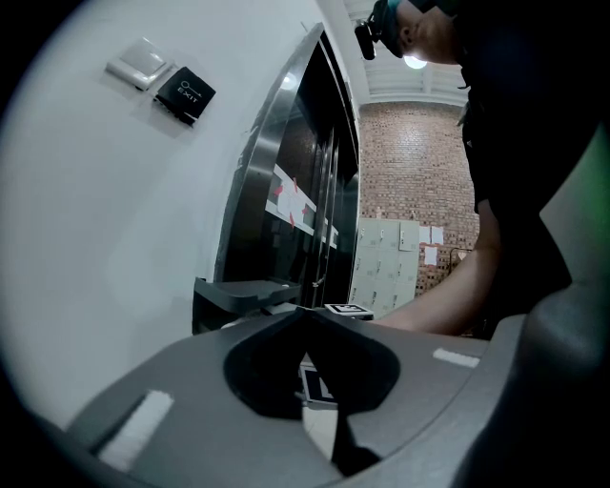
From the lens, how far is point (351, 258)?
1.75 meters
